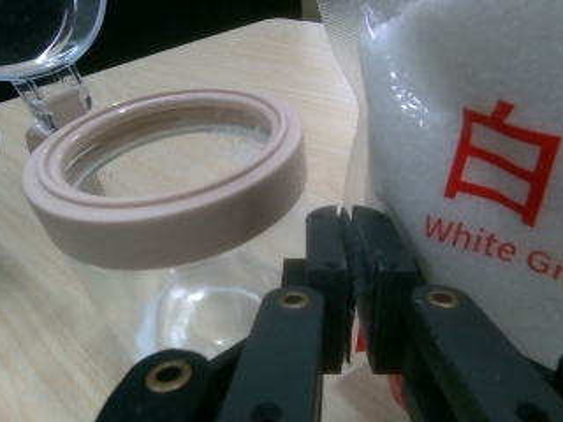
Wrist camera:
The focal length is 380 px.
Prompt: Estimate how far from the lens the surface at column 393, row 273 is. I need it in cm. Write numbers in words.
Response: seven centimetres

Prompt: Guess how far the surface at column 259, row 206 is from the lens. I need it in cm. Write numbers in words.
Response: ten centimetres

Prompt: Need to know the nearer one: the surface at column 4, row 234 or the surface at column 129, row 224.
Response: the surface at column 129, row 224

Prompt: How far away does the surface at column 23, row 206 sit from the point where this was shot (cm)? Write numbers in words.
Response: twenty-six centimetres

